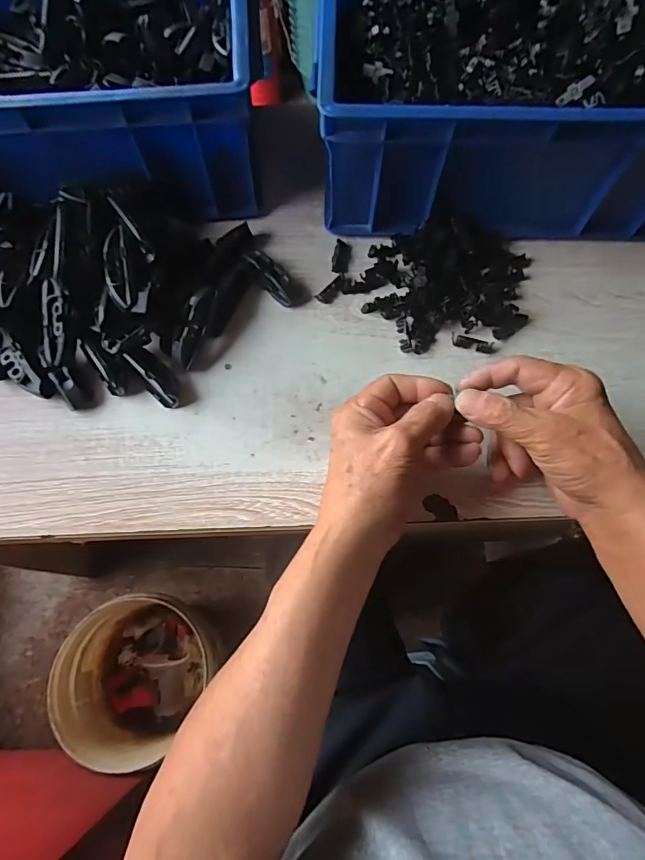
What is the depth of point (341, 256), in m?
0.438
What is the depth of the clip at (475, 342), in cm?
40.8
